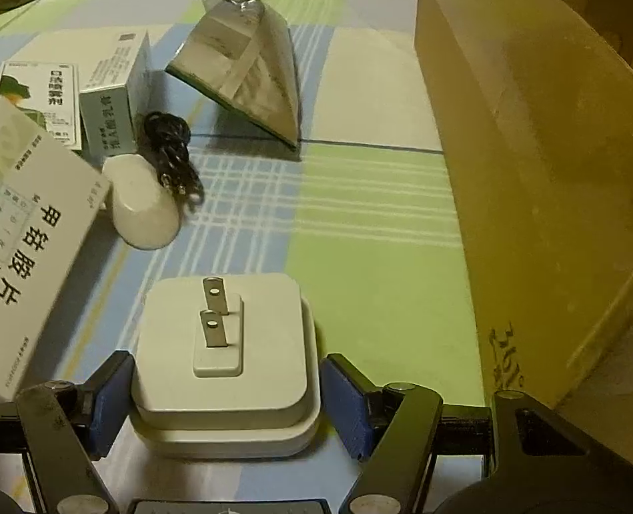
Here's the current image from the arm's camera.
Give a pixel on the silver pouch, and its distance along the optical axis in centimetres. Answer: column 243, row 63, 26.4 cm
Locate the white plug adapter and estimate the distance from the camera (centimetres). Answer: column 227, row 350, 13.3 cm
